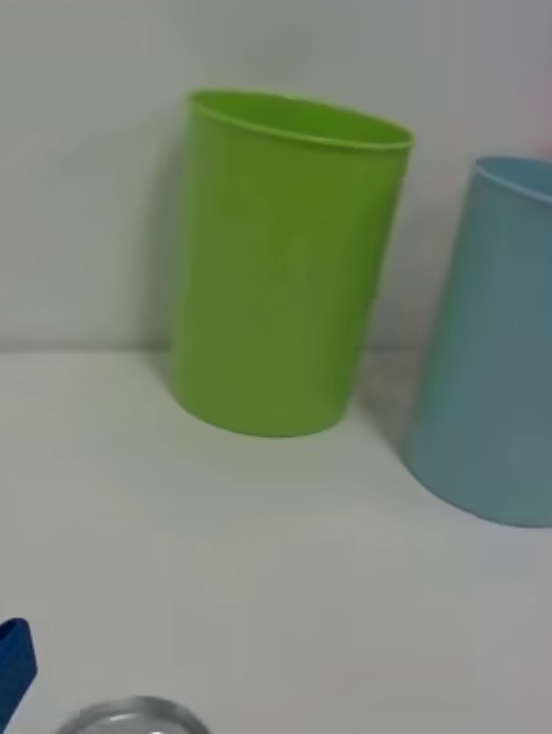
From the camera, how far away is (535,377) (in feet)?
1.53

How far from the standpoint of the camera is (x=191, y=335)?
0.57m

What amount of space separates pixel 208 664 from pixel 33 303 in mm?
364

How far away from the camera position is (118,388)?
603 mm

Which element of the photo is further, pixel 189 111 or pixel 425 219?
pixel 425 219

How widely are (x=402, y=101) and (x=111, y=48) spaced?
0.781 feet

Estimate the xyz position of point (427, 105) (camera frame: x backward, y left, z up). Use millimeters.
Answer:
(-648, -130, 222)

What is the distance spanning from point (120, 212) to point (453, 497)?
13.46 inches

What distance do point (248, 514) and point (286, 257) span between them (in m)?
0.17

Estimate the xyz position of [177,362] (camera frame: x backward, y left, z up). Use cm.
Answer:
(-59.2, 7.6, 0.3)

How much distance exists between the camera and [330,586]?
432 mm

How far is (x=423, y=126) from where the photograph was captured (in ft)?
2.15

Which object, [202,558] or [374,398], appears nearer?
[202,558]

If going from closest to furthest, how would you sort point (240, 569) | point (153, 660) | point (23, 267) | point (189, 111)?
point (153, 660)
point (240, 569)
point (189, 111)
point (23, 267)

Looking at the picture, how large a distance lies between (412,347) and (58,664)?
0.50 metres

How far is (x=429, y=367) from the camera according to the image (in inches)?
21.37

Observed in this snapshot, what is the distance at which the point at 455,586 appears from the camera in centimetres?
44.8

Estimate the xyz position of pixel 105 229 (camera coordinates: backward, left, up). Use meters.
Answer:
(-0.616, 0.135, 0.109)

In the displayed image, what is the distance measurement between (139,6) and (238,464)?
33.3 centimetres

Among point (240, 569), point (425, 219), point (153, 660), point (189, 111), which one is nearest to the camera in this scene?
point (153, 660)

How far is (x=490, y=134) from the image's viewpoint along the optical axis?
0.68 metres

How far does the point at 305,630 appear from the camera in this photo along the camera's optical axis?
0.40 metres

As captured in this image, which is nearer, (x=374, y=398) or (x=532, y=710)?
(x=532, y=710)
